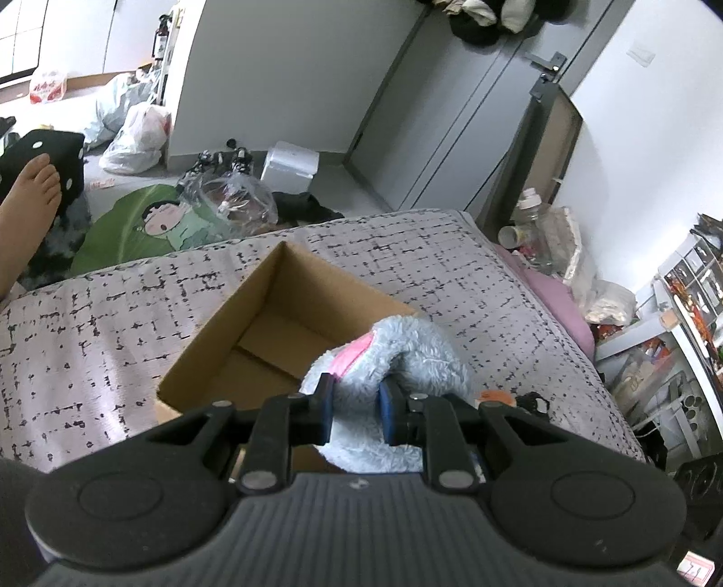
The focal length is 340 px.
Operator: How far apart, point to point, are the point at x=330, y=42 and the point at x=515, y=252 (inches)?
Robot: 41.4 in
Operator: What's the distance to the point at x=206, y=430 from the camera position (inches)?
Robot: 3.0 in
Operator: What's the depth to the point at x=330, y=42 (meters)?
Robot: 1.026 m
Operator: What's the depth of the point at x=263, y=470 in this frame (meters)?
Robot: 0.062 m
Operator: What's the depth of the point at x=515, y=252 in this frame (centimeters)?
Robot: 80.4 cm
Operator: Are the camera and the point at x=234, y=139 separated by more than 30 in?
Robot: yes
